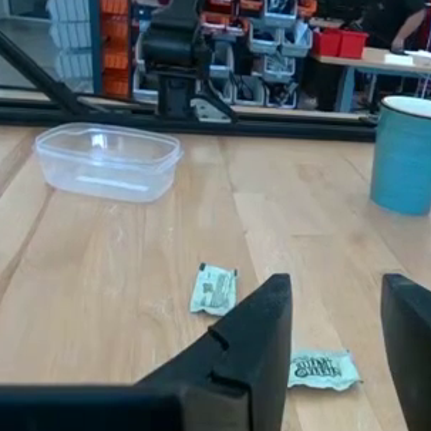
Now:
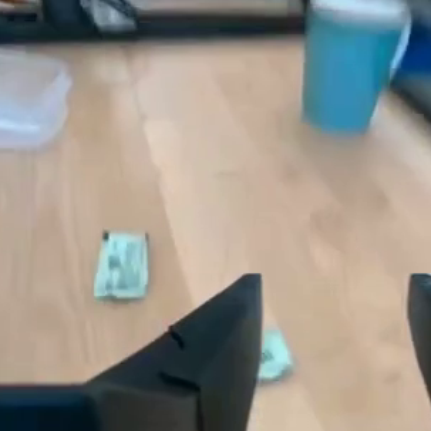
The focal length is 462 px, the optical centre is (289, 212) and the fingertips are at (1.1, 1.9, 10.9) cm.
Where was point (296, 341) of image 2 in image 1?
[362, 362]
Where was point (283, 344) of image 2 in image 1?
[352, 365]
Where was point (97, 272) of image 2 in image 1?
[193, 293]
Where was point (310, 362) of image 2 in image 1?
[374, 380]
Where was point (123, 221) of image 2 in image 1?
[215, 258]
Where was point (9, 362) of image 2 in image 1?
[119, 359]
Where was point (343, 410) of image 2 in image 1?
[399, 423]
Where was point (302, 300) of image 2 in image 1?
[368, 333]
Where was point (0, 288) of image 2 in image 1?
[115, 296]
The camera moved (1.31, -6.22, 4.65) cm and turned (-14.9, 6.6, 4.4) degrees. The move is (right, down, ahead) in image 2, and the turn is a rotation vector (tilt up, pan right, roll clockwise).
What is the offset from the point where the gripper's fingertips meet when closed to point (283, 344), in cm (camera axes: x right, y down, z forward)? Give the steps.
Same point in image 1: (352, 365)
Lens distortion: small
With the camera's turn undone = (352, 365) rotated by (14.9, -6.6, -4.4) degrees = (303, 236)
Parallax in y = 236 − 344 = -108 px
Pixels from centre = 236 − 212 = 24 px
Depth = (focal length × move down − pixels from centre × move ahead) / parallax = (462 × (-6.22) − 24 × 4.65) / (-108) = (-2873.64 − 111.6) / (-108) = -2985.24 / (-108) = 27.6 cm
Right of the camera = (x − centre x) × depth / focal length = (283 − 289) × 27.6 / 462 = -0.4 cm
Down from the camera = (y − centre y) × depth / focal length = (344 − 212) × 27.6 / 462 = 7.9 cm
Offset = (right, down, depth) − fingertips = (-0.4, 7.9, 27.6) − (1.1, 1.9, 10.9) = (-1.5, 6.0, 16.7) cm
Between the fingers? no
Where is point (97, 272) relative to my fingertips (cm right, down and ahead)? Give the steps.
Same point in image 1: (193, 293)
Lens distortion: small
With the camera's turn undone = (193, 293) rotated by (14.9, -6.6, -4.4) degrees = (139, 182)
Parallax in y = 182 − 272 = -90 px
Pixels from centre = 182 − 212 = -30 px
Depth = (focal length × move down − pixels from centre × move ahead) / parallax = (462 × (-6.22) − (-30) × 4.65) / (-90) = (-2873.64 − (-139.5)) / (-90) = -2734.14 / (-90) = 30.4 cm
Right of the camera = (x − centre x) × depth / focal length = (97 − 289) × 30.4 / 462 = -12.6 cm
Down from the camera = (y − centre y) × depth / focal length = (272 − 212) × 30.4 / 462 = 3.9 cm
Offset = (right, down, depth) − fingertips = (-12.6, 3.9, 30.4) − (1.1, 1.9, 10.9) = (-13.7, 2.0, 19.5) cm
Between the fingers? no
